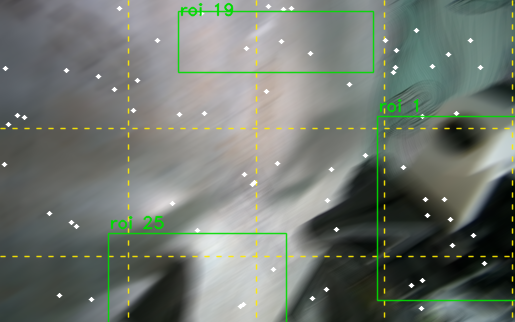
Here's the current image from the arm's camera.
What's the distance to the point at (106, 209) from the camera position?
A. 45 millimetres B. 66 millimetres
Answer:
B.
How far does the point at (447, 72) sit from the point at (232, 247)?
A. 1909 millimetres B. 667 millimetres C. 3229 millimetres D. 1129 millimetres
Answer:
B.
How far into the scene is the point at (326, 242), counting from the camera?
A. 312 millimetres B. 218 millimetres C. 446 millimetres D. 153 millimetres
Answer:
D.
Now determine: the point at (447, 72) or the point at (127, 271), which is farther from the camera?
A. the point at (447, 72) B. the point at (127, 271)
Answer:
A.
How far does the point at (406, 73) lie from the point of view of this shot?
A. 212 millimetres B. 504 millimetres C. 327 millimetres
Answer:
B.
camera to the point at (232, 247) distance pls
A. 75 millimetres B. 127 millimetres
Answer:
B.
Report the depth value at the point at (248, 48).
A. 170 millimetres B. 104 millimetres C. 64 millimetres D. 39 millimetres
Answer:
B.
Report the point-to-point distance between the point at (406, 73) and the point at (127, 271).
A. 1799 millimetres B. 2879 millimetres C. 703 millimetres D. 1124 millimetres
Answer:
C.
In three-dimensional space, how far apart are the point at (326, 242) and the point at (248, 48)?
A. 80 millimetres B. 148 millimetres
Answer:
B.
